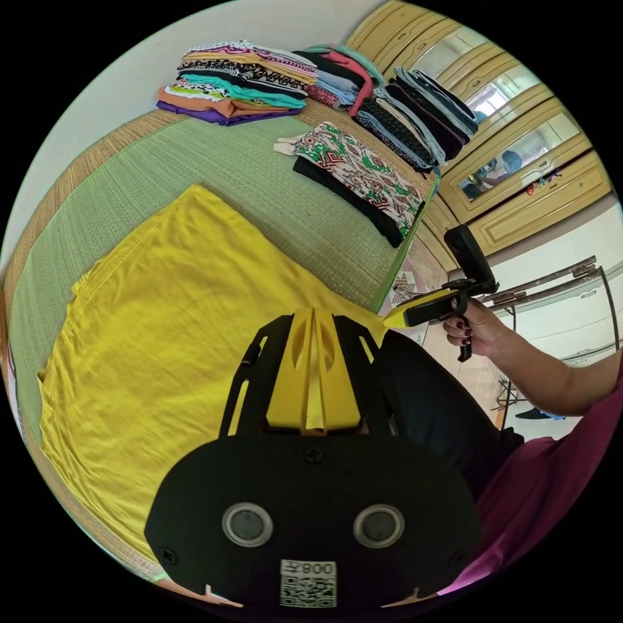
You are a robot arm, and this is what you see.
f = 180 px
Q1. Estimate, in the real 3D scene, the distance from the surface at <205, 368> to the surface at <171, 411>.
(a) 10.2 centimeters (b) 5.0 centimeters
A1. (a)

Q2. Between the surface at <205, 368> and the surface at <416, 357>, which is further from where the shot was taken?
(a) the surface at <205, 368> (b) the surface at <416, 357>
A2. (b)

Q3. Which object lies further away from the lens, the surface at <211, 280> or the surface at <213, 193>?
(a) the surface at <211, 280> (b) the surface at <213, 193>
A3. (b)

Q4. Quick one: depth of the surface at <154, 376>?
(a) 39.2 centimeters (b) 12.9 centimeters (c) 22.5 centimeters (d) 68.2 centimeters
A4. (c)

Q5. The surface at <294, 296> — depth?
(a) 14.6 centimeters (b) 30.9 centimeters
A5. (b)

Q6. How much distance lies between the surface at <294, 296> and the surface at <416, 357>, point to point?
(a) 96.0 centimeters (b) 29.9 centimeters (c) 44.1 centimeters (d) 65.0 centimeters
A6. (b)

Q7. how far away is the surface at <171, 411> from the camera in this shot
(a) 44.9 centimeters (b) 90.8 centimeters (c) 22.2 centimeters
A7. (c)

